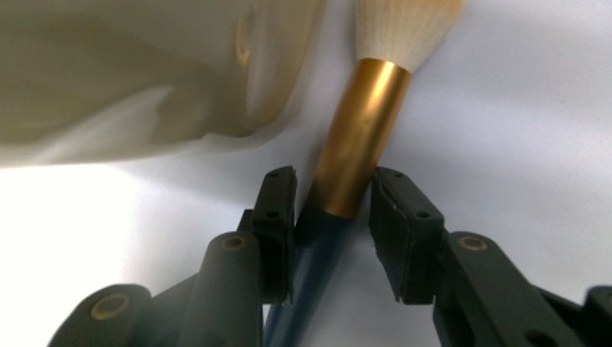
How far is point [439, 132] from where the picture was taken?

10.5 centimeters

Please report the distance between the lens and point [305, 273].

8.6 centimeters

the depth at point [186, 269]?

11.9 centimeters

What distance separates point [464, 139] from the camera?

10.4 centimeters

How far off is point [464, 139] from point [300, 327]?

7.9 centimeters

